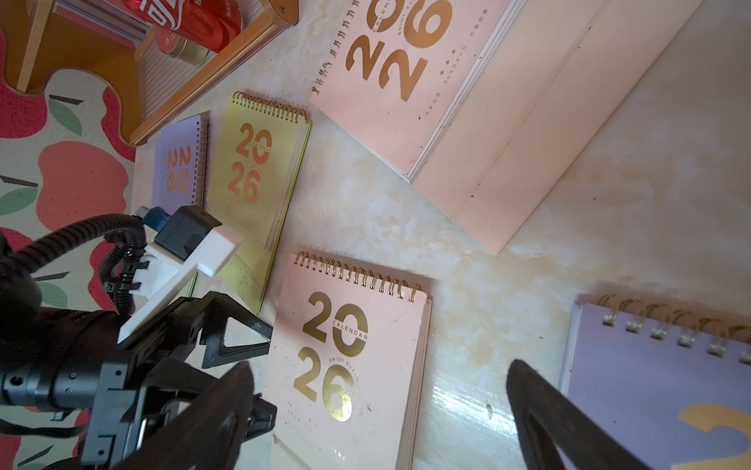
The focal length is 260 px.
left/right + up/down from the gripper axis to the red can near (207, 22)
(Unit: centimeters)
Left by 20.8 centimeters, up by 15.3 centimeters.
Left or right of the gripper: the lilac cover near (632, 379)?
Right.
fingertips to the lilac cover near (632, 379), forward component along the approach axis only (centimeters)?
Roughly 2.0 centimeters.
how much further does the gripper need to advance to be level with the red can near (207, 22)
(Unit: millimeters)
Roughly 321 millimeters.
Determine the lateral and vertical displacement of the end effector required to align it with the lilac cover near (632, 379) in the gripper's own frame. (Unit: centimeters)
Right by 12.0 centimeters, down by 2.7 centimeters.
